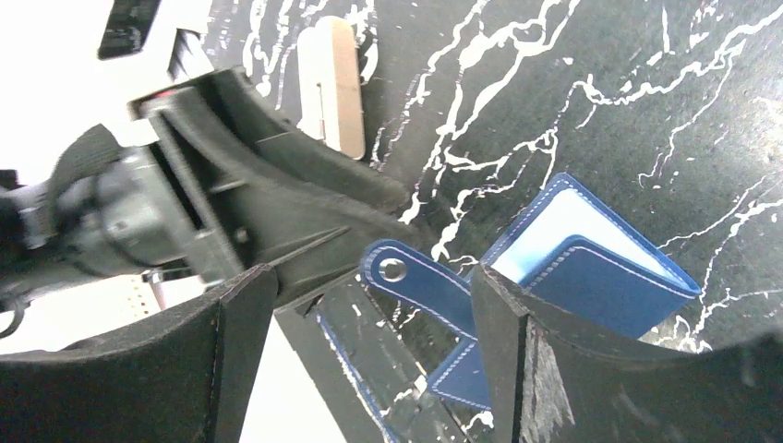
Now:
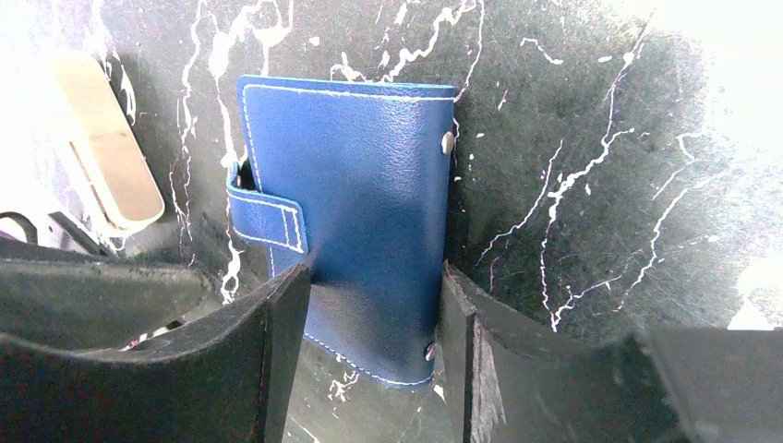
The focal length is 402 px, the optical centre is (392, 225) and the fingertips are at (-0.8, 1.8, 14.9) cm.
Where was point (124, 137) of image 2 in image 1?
[354, 92]
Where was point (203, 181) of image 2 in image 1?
[411, 141]
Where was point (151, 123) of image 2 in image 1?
[382, 87]
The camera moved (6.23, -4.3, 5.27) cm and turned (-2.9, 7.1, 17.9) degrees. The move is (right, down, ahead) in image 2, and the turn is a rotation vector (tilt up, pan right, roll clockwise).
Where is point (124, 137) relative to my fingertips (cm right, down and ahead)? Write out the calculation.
Match in image 1: (354, 92)
Lens distortion: small
Without the rotation = (354, 92) rotated by (2.9, -7.1, -17.9) degrees = (258, 92)
Disparity in x = 258 - 124 = 134 px
Pixels from centre = 258 - 392 = -134 px
Depth = (focal length * move right - pixels from centre * move ahead) / disparity = (402 * 6.23 - (-134) * 5.27) / 134 = (2504.46 - (-706.18)) / 134 = 3210.64 / 134 = 24.0 cm
Right of the camera ~ -16.2 cm
Down from the camera ~ -5.3 cm
Offset = (right, down, depth) - fingertips = (-16.2, -5.3, 24.0) - (-0.8, 1.8, 14.9) = (-15.4, -7.1, 9.1) cm
Between the fingers? no
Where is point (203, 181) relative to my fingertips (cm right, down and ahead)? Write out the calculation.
Match in image 1: (411, 141)
Lens distortion: small
Without the rotation = (411, 141) rotated by (2.9, -7.1, -17.9) degrees = (331, 125)
Disparity in x = 331 - 203 = 128 px
Pixels from centre = 331 - 392 = -61 px
Depth = (focal length * move right - pixels from centre * move ahead) / disparity = (402 * 6.23 - (-61) * 5.27) / 128 = (2504.46 - (-321.47)) / 128 = 2825.93 / 128 = 22.1 cm
Right of the camera = (x - centre x) * depth / focal length = (203 - 392) * 22.1 / 402 = -10.4 cm
Down from the camera = (y - centre y) * depth / focal length = (181 - 225) * 22.1 / 402 = -2.4 cm
Offset = (right, down, depth) - fingertips = (-10.4, -2.4, 22.1) - (-0.8, 1.8, 14.9) = (-9.6, -4.2, 7.2) cm
Between the fingers? no
